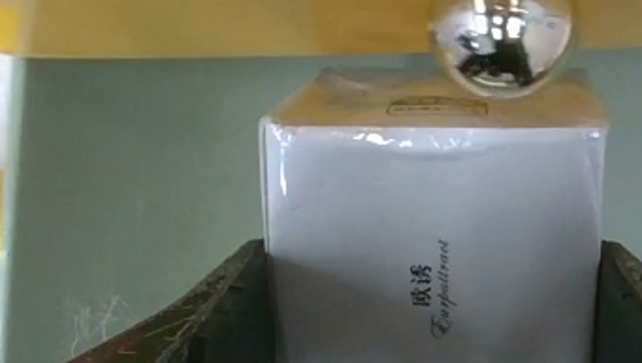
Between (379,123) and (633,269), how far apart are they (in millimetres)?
46

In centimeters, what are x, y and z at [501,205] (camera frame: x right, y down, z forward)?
(2.8, 0.4, 12.4)

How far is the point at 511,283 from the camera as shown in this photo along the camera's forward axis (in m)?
0.126

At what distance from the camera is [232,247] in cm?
22.9

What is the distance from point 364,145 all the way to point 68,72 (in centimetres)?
9.1

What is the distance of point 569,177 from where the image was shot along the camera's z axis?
0.121 m

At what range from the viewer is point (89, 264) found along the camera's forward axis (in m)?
0.198

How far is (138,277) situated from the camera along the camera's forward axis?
0.208 m

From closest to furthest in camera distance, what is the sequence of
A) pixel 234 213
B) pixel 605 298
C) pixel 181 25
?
1. pixel 605 298
2. pixel 181 25
3. pixel 234 213

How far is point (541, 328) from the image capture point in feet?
0.416

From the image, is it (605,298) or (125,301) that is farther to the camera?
(125,301)

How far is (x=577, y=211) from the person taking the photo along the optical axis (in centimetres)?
12.2

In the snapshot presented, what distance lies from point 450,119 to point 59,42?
82 mm

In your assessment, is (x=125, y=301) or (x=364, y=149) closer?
(x=364, y=149)

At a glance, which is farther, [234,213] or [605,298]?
[234,213]

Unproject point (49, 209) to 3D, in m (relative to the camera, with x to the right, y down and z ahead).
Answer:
(-0.058, 0.006, 0.191)

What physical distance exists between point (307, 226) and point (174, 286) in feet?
0.305

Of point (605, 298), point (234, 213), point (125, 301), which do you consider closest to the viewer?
point (605, 298)

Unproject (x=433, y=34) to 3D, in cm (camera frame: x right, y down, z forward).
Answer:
(1.7, -2.2, 12.1)

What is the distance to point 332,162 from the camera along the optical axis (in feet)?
0.423

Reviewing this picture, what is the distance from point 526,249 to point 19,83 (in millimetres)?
117

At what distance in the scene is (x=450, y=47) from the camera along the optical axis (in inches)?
4.66
